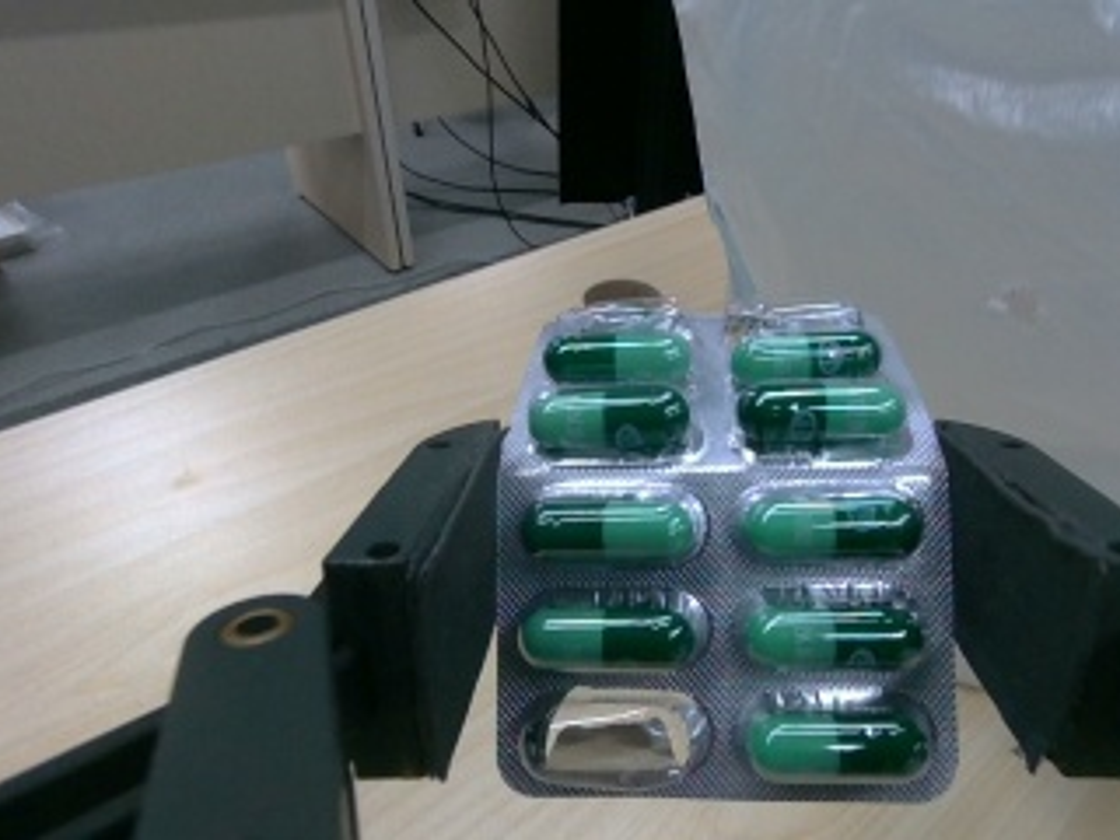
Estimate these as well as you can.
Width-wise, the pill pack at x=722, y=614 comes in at 5 centimeters.
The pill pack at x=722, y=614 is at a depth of 9 centimeters.
